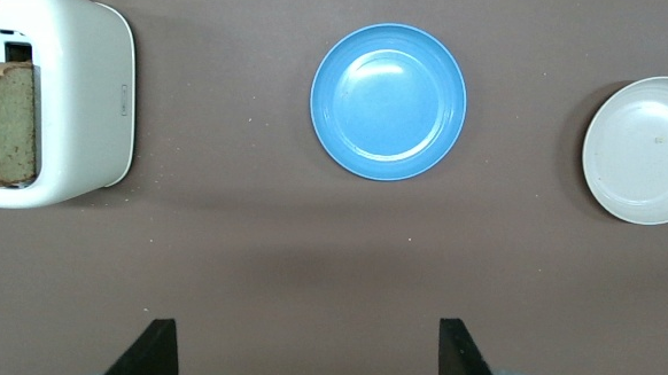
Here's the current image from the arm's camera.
horizontal and vertical gripper correction for the toaster at pixel 75,39:
24.8 cm left and 15.6 cm up
the blue plate at pixel 388,91 in-plane end effector correction:
7.6 cm right and 11.5 cm up
the bread slice at pixel 1,100 offset from gripper (L/R):
27.7 cm left
wrist cam up-down from the gripper axis to the bread slice at pixel 1,100:
9.4 cm up
